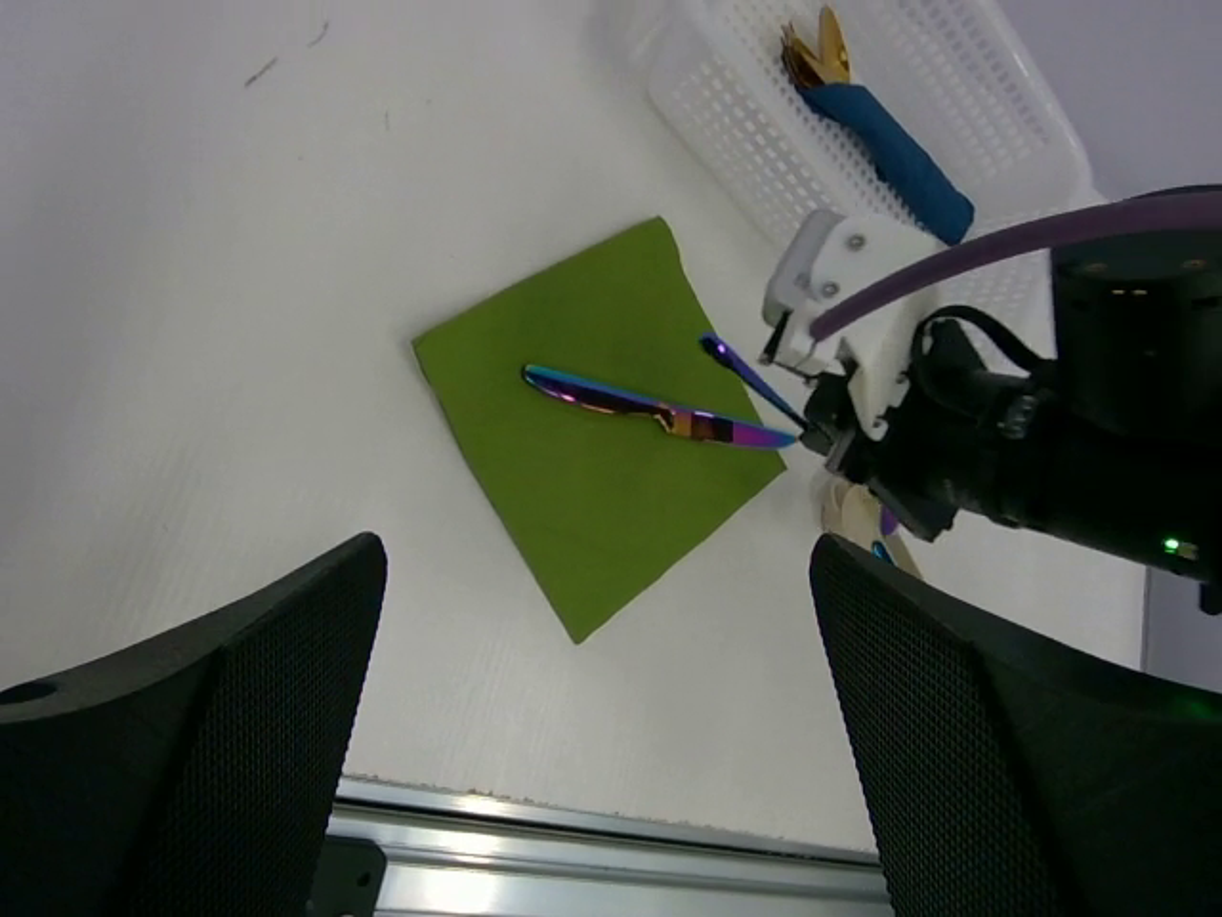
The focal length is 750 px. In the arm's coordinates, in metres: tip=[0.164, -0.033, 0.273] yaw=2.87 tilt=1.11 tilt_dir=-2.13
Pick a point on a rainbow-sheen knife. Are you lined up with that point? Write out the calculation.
Rainbow-sheen knife: at (697, 425)
Where the gripper would land if it went straight down: (341, 569)
Gap right in the image ≈ 0.216 m
Gap up in the image ≈ 0.094 m
Image right, in the arm's axes = (cos(yaw), sin(yaw)) = (cos(2.87), sin(2.87)) = (-0.963, 0.268)
Image up, in the arm's axes = (-sin(yaw), cos(yaw)) = (-0.268, -0.963)
Move = gap right × image right + gap up × image up = 0.216 × (-0.963, 0.268) + 0.094 × (-0.268, -0.963) = (-0.233, -0.033) m
New position = tip + move = (0.164, -0.033) + (-0.233, -0.033) = (-0.069, -0.066) m
Length of the move = √((-0.233)² + (-0.033)²) = 0.235 m
Lined up (within 0.02 m)? 0.235 ≥ 0.02, so no
